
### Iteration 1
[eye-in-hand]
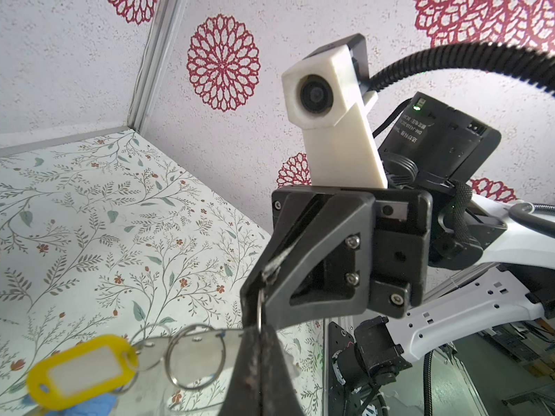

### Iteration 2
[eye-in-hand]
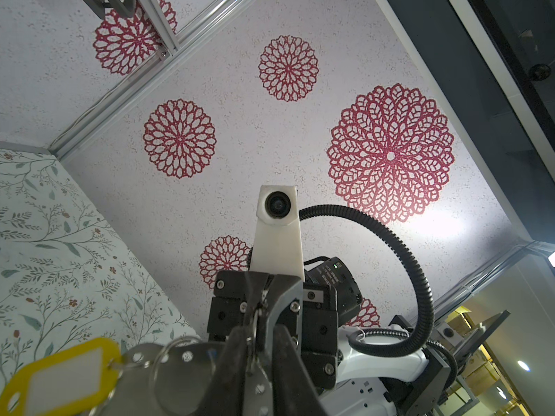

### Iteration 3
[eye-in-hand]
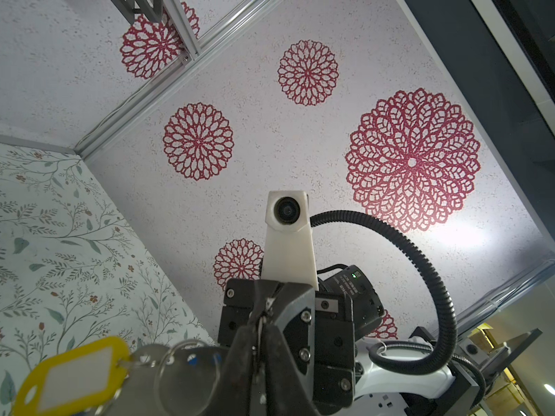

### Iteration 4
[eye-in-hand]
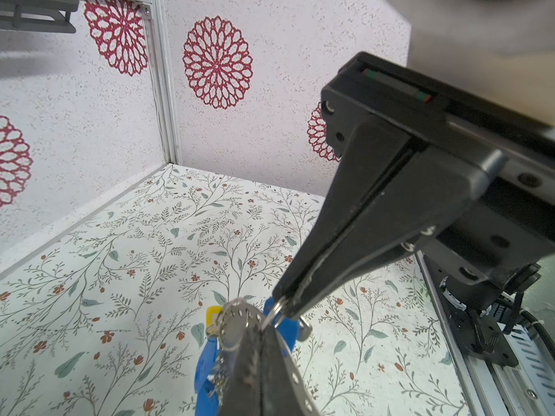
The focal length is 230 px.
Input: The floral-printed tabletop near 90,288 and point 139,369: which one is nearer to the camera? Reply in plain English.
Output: Of the floral-printed tabletop near 90,288 and point 139,369, the shallower in depth is point 139,369.
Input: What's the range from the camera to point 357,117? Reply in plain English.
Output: The z-distance from the camera to point 357,117 is 0.105 m.
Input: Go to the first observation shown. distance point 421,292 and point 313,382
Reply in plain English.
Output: Straight-line distance, point 421,292 to point 313,382: 0.106 m.
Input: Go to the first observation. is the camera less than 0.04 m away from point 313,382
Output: No.
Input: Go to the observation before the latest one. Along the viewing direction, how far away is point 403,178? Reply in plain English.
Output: The distance from the camera to point 403,178 is 0.713 m.
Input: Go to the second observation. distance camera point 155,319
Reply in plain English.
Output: The camera sees point 155,319 at a depth of 0.528 m.
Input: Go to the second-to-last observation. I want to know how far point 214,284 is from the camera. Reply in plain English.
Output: The distance from the camera to point 214,284 comes out to 0.705 m.
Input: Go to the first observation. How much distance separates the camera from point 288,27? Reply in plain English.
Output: Point 288,27 has a depth from the camera of 0.548 m.
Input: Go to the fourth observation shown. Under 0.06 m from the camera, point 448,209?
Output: No.
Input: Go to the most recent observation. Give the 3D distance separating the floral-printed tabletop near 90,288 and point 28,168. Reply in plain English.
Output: A straight line from the floral-printed tabletop near 90,288 to point 28,168 would be 0.255 m long.
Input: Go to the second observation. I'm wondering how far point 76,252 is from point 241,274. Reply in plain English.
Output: The distance from point 241,274 to point 76,252 is 0.454 m.
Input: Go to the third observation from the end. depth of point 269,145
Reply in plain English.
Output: The depth of point 269,145 is 0.682 m.
